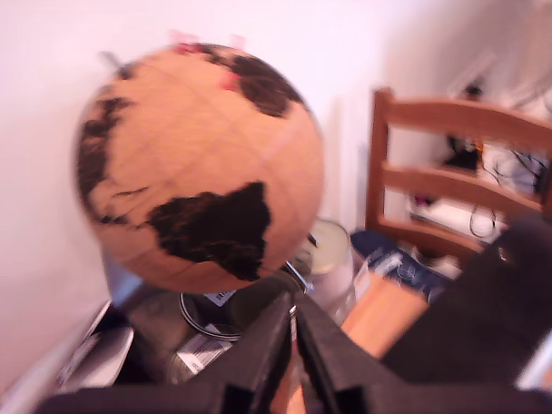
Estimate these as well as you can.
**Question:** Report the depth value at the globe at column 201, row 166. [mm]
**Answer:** 301 millimeters

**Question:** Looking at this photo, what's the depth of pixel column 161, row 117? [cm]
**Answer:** 30 centimeters

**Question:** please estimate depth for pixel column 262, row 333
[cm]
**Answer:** 10 centimeters

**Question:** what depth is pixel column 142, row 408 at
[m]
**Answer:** 0.05 meters

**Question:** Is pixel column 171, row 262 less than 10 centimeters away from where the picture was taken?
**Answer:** No

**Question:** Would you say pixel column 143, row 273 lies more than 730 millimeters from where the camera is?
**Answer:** No

